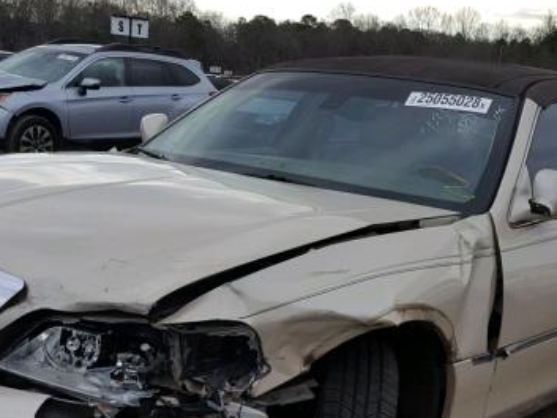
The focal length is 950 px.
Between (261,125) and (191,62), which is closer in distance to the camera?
(261,125)

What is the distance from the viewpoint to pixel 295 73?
15.2ft

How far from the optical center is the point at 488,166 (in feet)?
12.2

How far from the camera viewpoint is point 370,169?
3.82 m

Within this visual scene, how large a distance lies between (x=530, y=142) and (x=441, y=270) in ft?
3.29

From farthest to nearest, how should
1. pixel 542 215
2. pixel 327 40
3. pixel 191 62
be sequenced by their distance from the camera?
pixel 327 40, pixel 191 62, pixel 542 215

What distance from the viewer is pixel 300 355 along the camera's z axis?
2663 millimetres

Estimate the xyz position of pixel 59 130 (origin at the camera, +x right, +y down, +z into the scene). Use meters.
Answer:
(-2.84, -1.02, 12.31)

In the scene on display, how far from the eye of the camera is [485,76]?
420 cm

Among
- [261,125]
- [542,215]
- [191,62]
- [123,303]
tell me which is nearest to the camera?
[123,303]

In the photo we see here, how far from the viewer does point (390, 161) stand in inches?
151

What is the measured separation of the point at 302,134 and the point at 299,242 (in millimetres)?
1323

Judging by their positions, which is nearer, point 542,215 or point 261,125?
point 542,215

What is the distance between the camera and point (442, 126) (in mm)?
3946

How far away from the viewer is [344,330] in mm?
2762

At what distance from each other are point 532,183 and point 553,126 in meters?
0.47

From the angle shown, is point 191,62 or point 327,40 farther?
point 327,40

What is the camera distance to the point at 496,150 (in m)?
3.78

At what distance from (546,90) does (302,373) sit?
6.88 ft

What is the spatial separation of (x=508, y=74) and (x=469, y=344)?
147cm

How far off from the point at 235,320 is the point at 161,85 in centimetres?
1122

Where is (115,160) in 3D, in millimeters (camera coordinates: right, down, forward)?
(-712, -214, 4169)

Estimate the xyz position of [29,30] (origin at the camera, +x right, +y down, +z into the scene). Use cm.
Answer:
(-2049, -1463, 7853)
